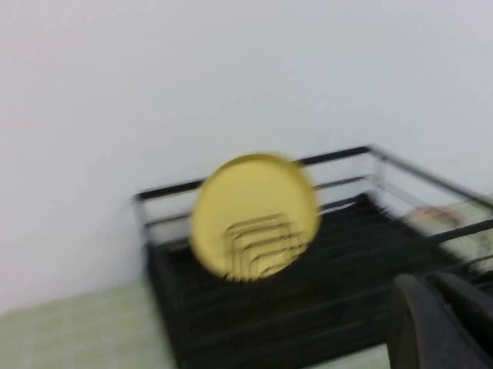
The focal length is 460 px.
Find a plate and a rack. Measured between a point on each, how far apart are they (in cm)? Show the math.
Plate: at (254, 216), depth ≈ 69.4 cm
Rack: at (339, 157), depth ≈ 84.5 cm
Gap across the image ≈ 18.5 cm
Depth gap = 84.5 - 69.4 = 15.1 cm
Total distance = √(gap across the image² + depth gap²) = √(18.5² + 15.1²) = 23.9 cm
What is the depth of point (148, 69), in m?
0.67
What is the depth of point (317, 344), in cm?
54.9
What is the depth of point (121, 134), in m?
0.69
